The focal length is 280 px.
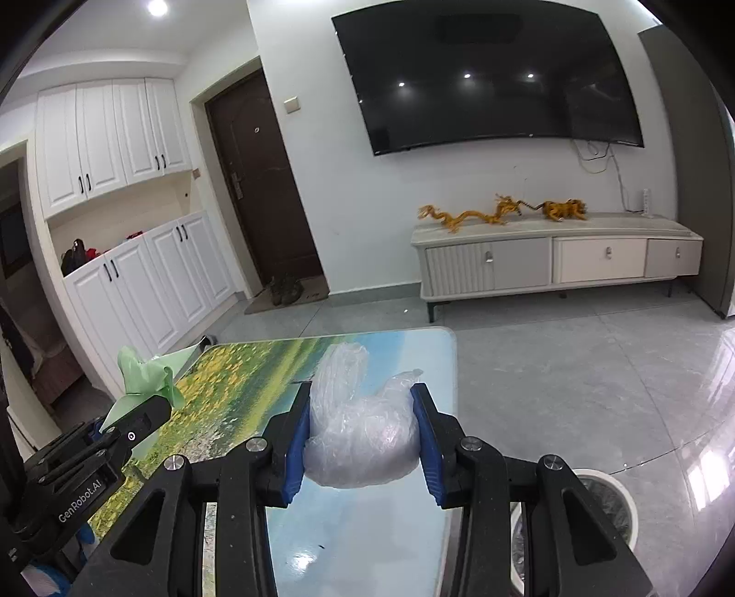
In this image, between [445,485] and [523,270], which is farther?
[523,270]

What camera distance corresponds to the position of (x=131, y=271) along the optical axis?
1409 mm

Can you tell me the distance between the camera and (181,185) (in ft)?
6.483

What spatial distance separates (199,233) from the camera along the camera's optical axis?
6.619ft

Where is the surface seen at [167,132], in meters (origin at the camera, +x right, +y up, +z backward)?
(-1.632, 1.575, -1.542)

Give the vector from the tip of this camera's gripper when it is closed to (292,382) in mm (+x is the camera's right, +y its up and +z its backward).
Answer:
(-115, -65, -313)

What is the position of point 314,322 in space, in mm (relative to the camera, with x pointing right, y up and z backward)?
(-290, -14, -1690)

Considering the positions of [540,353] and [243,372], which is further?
[540,353]

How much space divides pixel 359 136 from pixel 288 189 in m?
1.046

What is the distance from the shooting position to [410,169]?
1250mm

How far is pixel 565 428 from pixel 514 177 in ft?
3.758

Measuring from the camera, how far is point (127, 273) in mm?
1375

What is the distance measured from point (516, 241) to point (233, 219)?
7.315 ft

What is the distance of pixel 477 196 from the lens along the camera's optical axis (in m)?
1.233

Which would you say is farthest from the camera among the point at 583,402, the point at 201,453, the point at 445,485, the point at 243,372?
the point at 583,402

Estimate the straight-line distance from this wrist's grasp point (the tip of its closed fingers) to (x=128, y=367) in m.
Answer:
0.157

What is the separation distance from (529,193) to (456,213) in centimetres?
41.3

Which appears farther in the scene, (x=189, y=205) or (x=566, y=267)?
(x=189, y=205)

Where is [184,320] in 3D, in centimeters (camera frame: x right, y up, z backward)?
(-136.7, -0.4, -187.0)

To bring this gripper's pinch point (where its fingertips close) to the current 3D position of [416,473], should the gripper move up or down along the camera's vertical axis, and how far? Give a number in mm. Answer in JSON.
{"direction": "down", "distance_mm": 119}

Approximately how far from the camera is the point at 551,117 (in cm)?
84.9

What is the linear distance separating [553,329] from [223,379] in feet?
4.012

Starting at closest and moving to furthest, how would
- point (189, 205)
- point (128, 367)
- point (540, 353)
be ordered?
point (128, 367)
point (540, 353)
point (189, 205)

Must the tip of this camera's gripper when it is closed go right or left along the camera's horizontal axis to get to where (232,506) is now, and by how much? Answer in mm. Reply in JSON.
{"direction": "left", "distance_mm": 32}

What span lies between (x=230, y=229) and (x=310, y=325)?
1.301m

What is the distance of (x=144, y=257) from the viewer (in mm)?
1515

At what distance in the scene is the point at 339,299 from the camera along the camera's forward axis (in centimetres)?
176.1
